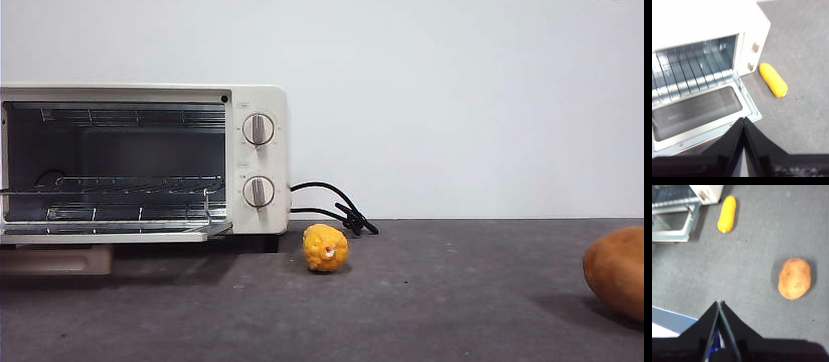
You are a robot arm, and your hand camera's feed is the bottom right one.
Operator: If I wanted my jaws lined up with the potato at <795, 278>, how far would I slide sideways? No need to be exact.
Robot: 15cm right.
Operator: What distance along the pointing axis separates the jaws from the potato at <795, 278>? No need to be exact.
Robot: About 20cm.
